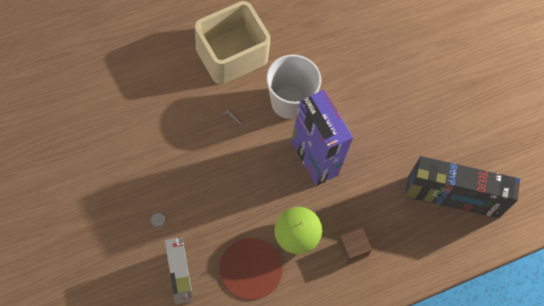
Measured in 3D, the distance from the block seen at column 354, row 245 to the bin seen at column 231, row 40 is 0.4 m.
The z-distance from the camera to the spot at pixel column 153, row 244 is 1.4 m.
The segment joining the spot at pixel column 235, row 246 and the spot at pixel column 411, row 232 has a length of 0.3 m.
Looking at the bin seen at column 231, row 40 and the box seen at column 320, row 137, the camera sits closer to the box.
